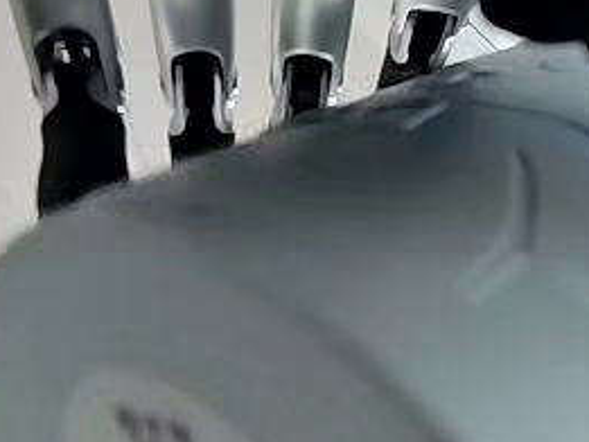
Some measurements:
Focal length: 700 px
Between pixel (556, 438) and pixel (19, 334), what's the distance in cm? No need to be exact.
6 cm
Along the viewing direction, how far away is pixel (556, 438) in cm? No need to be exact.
6 cm
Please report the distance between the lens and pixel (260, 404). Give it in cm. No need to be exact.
6 cm
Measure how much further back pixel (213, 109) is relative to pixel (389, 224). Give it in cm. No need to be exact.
10 cm
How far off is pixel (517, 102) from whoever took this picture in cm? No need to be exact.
9 cm
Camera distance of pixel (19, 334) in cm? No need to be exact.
8 cm
